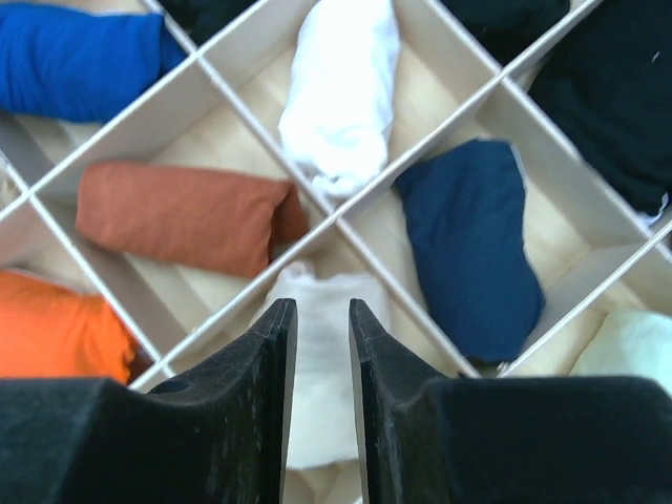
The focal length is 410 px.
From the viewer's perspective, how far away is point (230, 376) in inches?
3.13

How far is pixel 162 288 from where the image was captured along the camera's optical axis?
0.794 ft

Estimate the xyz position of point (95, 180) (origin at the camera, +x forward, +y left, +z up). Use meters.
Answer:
(0.204, 0.122, 0.037)

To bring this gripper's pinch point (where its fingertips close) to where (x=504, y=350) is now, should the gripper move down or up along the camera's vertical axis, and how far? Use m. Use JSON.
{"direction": "down", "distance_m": 0.024}

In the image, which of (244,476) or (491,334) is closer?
(244,476)

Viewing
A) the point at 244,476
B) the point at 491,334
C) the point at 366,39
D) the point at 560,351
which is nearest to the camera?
the point at 244,476

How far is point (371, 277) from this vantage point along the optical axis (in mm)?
199

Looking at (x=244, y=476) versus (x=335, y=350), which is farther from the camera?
(x=335, y=350)

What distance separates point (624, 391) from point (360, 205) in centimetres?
18.5

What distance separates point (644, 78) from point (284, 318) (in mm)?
206

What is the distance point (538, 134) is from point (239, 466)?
0.206m

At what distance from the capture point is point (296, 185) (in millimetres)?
220

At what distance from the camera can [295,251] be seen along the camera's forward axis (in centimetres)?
19.7

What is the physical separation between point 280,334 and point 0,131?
214 mm

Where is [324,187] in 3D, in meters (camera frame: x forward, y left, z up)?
(0.216, 0.008, 0.035)

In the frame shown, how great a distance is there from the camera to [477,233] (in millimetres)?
198

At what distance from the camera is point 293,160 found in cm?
21.6

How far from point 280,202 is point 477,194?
96 mm

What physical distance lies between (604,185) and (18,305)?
0.294 metres

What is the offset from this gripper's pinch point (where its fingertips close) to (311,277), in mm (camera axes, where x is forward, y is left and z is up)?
(45, 7, 9)

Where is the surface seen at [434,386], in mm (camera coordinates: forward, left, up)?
(35, -8, -11)

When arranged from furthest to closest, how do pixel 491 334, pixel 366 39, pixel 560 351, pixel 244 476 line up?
1. pixel 560 351
2. pixel 366 39
3. pixel 491 334
4. pixel 244 476

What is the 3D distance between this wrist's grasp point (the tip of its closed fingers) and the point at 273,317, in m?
0.030

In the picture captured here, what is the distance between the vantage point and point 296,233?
230mm

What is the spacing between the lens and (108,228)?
0.203 meters

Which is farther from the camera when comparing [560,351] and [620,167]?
[560,351]

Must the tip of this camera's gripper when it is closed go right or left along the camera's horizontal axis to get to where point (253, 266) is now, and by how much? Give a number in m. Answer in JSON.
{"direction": "left", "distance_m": 0.037}
